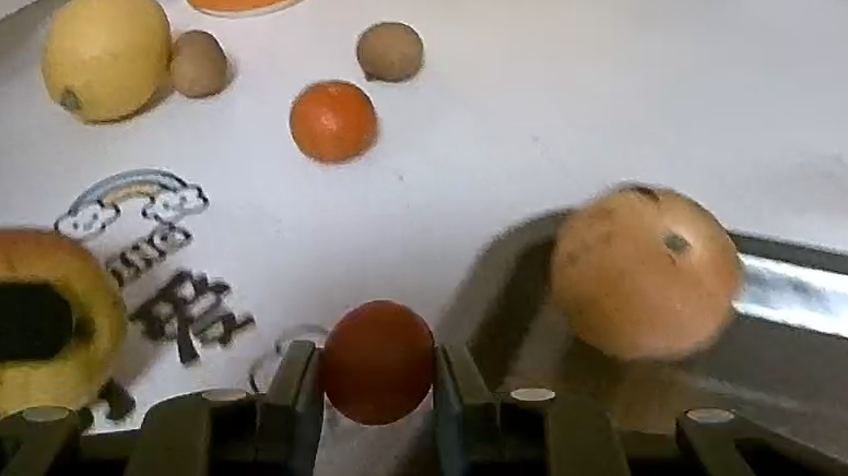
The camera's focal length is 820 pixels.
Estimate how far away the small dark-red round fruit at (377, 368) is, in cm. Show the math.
Physical size ≈ 2.2 cm
Edges: (377, 300), (377, 426)
Apparent size = 426 - 300 = 126 px
Depth = focal length × physical size / apparent size = 820 × 2.2 / 126 = 14.3 cm
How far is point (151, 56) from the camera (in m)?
0.330
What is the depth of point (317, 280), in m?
0.260
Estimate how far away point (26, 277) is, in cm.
16.9
